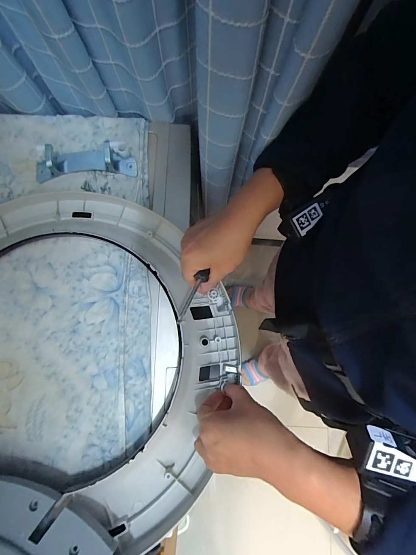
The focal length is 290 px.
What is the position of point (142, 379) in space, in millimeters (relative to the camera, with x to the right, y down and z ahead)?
(-88, 137, 390)

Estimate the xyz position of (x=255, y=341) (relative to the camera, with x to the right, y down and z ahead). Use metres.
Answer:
(0.192, 0.259, 1.170)

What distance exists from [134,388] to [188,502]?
150mm

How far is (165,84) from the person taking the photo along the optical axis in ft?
1.329

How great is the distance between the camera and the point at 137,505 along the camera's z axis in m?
0.355

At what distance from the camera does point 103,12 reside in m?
0.309

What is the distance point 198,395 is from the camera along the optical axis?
1.240 feet

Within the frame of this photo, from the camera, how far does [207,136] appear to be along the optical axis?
0.355 metres

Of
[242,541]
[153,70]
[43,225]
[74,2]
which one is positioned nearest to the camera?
[74,2]

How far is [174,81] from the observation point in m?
0.413

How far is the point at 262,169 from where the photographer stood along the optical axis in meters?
0.308

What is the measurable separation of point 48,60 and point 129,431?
50.4 cm

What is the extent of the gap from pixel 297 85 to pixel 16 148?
0.425m

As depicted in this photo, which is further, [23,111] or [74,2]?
[23,111]

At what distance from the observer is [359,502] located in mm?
228

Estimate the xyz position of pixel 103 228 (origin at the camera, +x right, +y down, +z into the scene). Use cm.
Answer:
(-15.0, -7.0, 41.4)

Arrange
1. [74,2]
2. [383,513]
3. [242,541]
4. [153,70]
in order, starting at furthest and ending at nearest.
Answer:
[242,541] > [153,70] > [74,2] > [383,513]

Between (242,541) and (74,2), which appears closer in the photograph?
(74,2)

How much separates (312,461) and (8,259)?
450mm

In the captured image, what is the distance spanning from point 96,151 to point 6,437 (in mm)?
416

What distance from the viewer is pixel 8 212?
16.65 inches

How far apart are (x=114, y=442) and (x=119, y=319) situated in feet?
0.512
